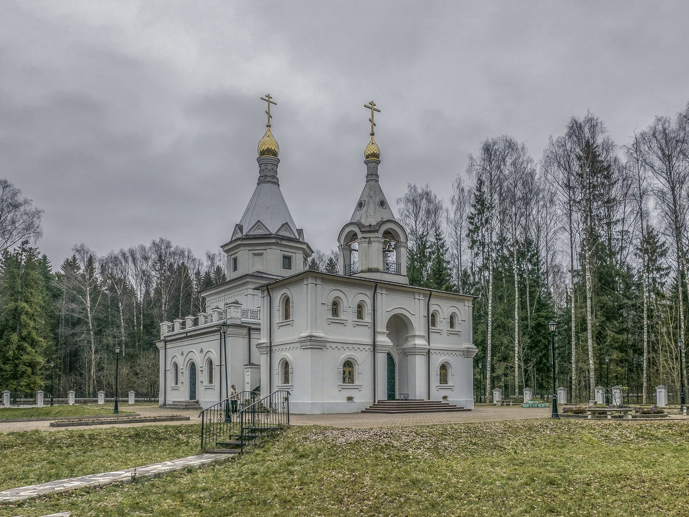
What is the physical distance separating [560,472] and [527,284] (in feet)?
89.7

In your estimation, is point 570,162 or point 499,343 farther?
point 499,343

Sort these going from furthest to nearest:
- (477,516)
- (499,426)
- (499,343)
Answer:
(499,343), (499,426), (477,516)

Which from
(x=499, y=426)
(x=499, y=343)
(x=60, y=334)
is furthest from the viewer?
(x=60, y=334)

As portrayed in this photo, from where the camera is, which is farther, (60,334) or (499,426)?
(60,334)

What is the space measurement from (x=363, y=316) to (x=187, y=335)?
12794 millimetres

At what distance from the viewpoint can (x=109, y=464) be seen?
13.2 m

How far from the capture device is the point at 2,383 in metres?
37.5

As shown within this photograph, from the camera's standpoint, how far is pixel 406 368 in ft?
89.9

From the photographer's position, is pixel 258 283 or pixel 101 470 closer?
pixel 101 470

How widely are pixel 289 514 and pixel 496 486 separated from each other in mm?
4050

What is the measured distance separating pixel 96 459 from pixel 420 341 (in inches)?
652

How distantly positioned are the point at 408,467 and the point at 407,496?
176cm

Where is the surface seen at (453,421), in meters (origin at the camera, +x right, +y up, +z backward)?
(3.54, -5.29, -18.64)

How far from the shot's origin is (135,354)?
166ft

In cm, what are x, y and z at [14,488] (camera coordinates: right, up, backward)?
(-623, -434, -1088)

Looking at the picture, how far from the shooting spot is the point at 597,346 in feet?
117

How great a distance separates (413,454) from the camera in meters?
13.2

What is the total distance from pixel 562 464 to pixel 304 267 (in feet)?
83.9

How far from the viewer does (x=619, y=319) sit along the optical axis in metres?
36.6

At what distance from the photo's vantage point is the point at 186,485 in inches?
433

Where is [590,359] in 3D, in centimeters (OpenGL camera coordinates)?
(1213, -499, -2835)

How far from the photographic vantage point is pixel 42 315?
43.1 m
